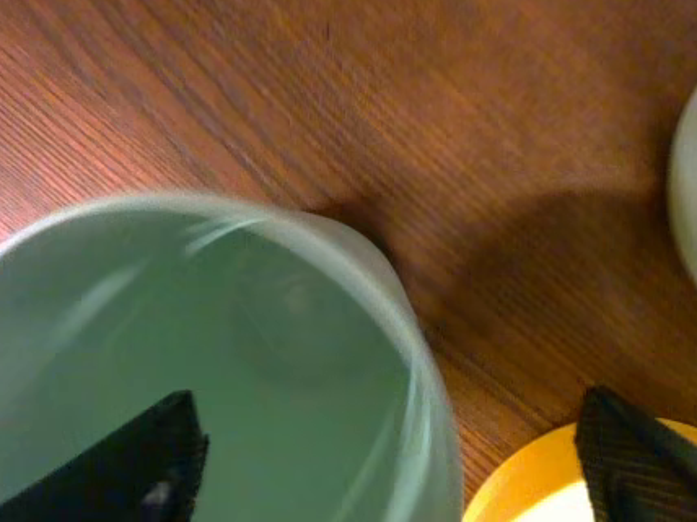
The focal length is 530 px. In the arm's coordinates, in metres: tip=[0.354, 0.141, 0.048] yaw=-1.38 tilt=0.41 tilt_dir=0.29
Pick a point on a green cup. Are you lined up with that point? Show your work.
Green cup: at (219, 296)
Going straight down, the gripper lands at: (400, 338)
Error right in the picture ≈ -0.050 m
Error up in the picture ≈ 0.013 m
Picture right, in the arm's axes = (cos(yaw), sin(yaw)) = (cos(-1.38), sin(-1.38)) = (0.190, -0.982)
Picture up, in the arm's axes = (-sin(yaw), cos(yaw)) = (0.982, 0.190)
Move = error right × picture right + error up × picture up = -0.050 × (0.190, -0.982) + 0.013 × (0.982, 0.190) = (0.003, 0.052) m
Target = tip + move = (0.354, 0.141) + (0.003, 0.052) = (0.357, 0.193) m
Distance to move = √(0.003² + 0.052²) = 0.052 m
Lined up (within 0.02 m)? 0.052 ≥ 0.02, so no
